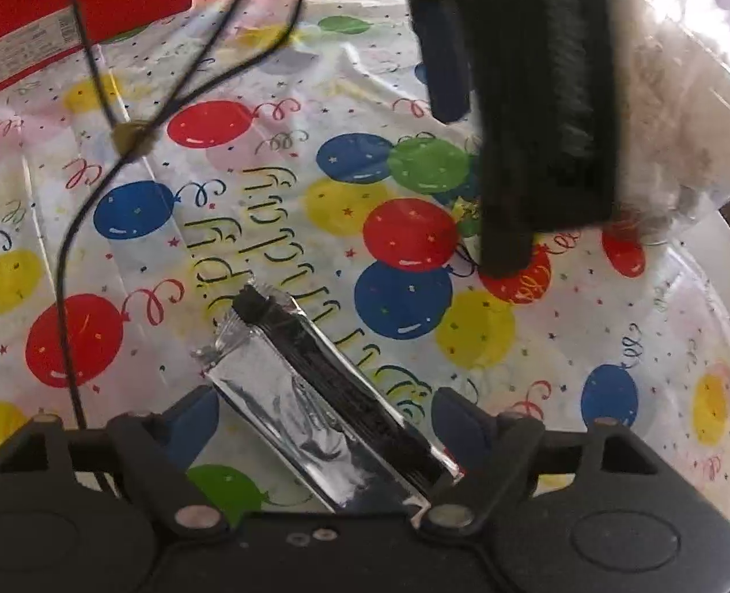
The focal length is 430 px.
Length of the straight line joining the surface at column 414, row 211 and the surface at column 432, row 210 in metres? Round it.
0.01
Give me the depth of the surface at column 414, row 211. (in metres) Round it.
0.23
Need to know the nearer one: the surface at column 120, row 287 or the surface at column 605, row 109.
surface at column 605, row 109
